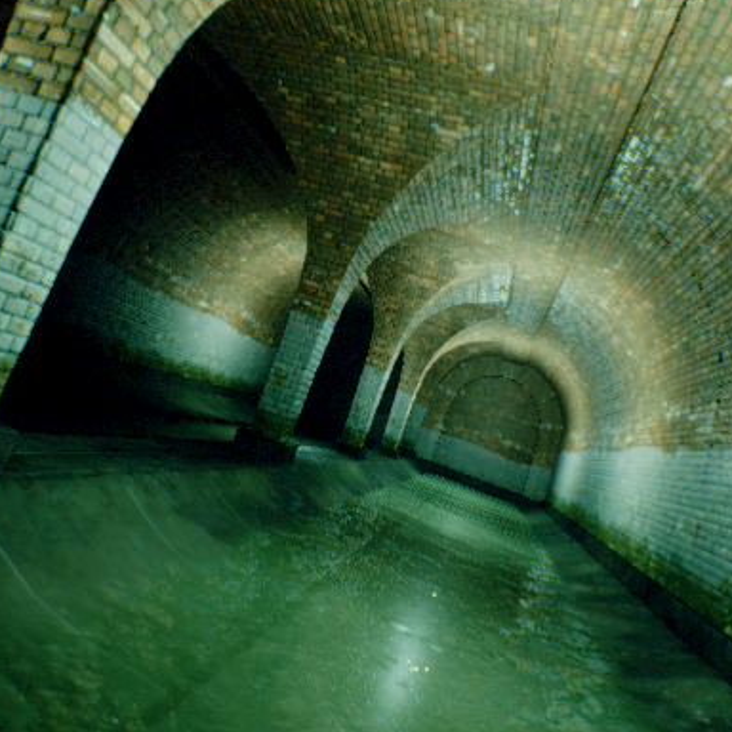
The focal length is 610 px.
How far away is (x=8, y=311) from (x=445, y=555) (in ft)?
22.0

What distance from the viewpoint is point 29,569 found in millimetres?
2769

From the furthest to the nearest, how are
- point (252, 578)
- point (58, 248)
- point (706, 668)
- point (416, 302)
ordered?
point (416, 302) → point (706, 668) → point (252, 578) → point (58, 248)

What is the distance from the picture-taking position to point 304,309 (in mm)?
7676

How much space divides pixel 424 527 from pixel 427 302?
4.38 m

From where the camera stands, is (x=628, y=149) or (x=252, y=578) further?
(x=628, y=149)

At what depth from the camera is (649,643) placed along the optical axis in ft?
18.9

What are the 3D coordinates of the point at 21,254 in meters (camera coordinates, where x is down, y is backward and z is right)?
(-0.55, -2.86, -1.67)

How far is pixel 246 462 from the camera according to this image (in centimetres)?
661

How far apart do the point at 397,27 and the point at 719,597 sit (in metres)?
5.88

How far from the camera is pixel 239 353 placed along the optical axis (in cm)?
1757

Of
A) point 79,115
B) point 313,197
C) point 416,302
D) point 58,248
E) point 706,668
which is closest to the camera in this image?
point 79,115

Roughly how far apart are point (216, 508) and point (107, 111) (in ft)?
10.2

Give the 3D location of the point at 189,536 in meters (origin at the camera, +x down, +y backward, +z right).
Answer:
(1.12, -4.19, -1.19)

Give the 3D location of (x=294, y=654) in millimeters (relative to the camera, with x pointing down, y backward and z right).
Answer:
(1602, -3609, -413)

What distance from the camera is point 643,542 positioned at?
8.41m

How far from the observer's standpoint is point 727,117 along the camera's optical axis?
488cm

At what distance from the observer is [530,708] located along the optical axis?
4.19 metres

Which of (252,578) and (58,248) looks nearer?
(58,248)

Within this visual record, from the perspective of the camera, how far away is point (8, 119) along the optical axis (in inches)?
110

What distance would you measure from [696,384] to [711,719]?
14.7 feet

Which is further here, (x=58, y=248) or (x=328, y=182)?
(x=328, y=182)

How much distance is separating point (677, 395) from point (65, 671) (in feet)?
26.6
